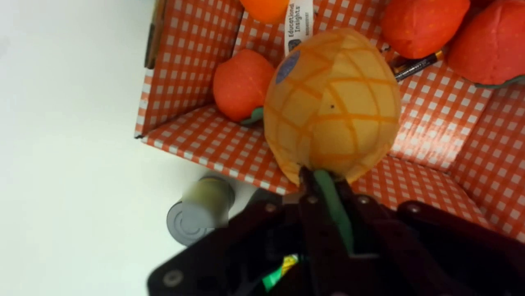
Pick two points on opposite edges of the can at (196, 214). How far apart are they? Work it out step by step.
Real span ≈ 7.2 cm
Edges: (171, 235), (232, 186)
Span in the image = √((232 − 171)² + (235 − 186)²) = 78 px
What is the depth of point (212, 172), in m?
0.30
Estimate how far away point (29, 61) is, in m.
0.30
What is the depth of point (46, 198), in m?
0.34
